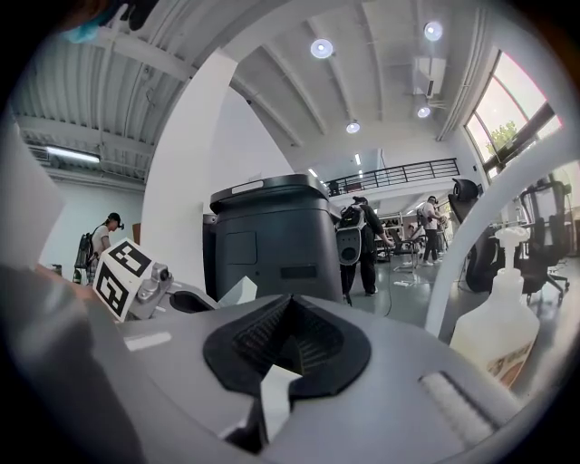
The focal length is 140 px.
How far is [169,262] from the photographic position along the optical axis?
38.6 centimetres

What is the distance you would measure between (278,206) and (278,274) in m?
0.237

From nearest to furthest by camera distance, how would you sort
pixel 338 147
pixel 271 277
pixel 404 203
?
pixel 271 277
pixel 404 203
pixel 338 147

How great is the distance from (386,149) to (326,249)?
243.90 inches

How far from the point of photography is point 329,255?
46.3cm

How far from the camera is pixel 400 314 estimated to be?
43.53 inches

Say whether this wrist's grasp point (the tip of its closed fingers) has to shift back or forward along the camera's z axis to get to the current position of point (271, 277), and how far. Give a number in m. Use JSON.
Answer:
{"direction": "forward", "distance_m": 0.347}

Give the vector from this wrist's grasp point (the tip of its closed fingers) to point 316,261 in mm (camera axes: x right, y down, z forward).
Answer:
(86, 59, 334)

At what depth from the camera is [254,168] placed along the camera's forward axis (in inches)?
81.82

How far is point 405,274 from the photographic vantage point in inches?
89.55

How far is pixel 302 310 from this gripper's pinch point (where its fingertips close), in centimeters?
2.3

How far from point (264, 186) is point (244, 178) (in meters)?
1.645

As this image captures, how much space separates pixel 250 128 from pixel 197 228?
2434mm

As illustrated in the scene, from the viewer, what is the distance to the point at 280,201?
1.572 ft

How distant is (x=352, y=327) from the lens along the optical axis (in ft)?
0.190

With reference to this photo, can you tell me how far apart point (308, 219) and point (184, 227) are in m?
0.478

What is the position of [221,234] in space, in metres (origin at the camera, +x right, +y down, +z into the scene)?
(-0.307, 0.028, 0.551)

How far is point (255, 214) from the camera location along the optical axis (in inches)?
19.58

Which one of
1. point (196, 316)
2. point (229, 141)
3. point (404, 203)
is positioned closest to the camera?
point (196, 316)

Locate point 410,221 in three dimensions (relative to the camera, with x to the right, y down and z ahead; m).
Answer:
(4.418, -0.230, 4.171)

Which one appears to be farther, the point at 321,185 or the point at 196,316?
the point at 321,185

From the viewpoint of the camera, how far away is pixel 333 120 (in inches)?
174.45

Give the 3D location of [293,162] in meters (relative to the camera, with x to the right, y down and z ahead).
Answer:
(0.021, -3.127, 6.191)

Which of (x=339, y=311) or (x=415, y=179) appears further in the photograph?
(x=415, y=179)

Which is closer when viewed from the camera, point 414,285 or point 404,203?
point 414,285

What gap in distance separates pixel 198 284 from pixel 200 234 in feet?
0.679

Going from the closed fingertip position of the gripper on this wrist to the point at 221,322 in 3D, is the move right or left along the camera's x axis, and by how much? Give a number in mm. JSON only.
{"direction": "left", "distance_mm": 31}
